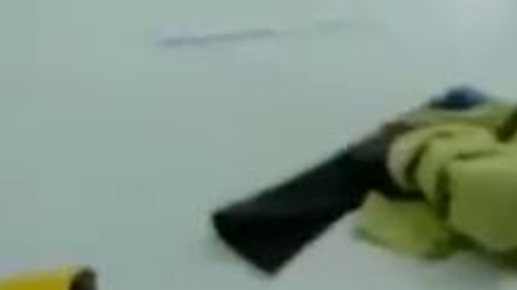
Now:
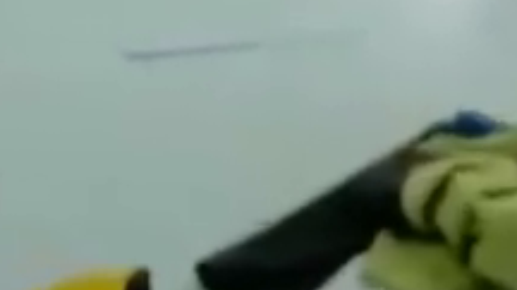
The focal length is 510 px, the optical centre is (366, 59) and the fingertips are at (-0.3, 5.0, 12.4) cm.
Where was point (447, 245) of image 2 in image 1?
[427, 203]
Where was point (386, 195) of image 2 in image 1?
[376, 160]
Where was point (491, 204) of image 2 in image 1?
[461, 166]
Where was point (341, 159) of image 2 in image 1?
[346, 129]
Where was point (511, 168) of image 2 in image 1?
[483, 136]
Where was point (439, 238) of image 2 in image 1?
[420, 196]
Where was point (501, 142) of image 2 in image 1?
[481, 115]
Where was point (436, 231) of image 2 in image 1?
[417, 190]
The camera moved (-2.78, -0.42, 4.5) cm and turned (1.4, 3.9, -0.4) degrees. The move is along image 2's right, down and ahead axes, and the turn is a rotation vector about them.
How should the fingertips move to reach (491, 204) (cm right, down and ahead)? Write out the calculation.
Match in image 1: (461, 166)
Lens distortion: small
With the camera's turn undone = (461, 166) rotated by (-1.4, -3.9, 0.4) degrees = (425, 178)
Disparity in x = 425 - 491 = -66 px
Pixels from centre = 425 - 366 = 59 px
Depth = (focal length · move right - pixels from centre · move ahead) / disparity = (510 · (-2.78) - 59 · 4.5) / (-66) = (-1417.8 - 265.5) / (-66) = -1683.3 / (-66) = 25.5 cm
Right of the camera ≈ 6.6 cm
Down from the camera ≈ 7.7 cm
Offset = (right, down, depth) - fingertips = (6.6, 7.7, 25.5) - (-0.3, 5.0, 12.4) = (6.9, 2.7, 13.1) cm
Is that point where the fingertips would close? no
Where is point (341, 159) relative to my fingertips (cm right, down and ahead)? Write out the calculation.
Match in image 1: (346, 129)
Lens distortion: small
With the camera's turn undone = (346, 129) rotated by (-1.4, -3.9, 0.4) degrees = (310, 142)
Disparity in x = 310 - 341 = -31 px
Pixels from centre = 310 - 366 = -56 px
Depth = (focal length · move right - pixels from centre · move ahead) / disparity = (510 · (-2.78) - (-56) · 4.5) / (-31) = (-1417.8 - (-252)) / (-31) = -1165.8 / (-31) = 37.6 cm
Right of the camera = (x - centre x) · depth / focal length = (341 - 366) · 37.6 / 510 = -1.8 cm
Down from the camera = (y - centre y) · depth / focal length = (159 - 59) · 37.6 / 510 = 7.4 cm
Offset = (right, down, depth) - fingertips = (-1.8, 7.4, 37.6) - (-0.3, 5.0, 12.4) = (-1.5, 2.4, 25.2) cm
Is that point where the fingertips would close? no
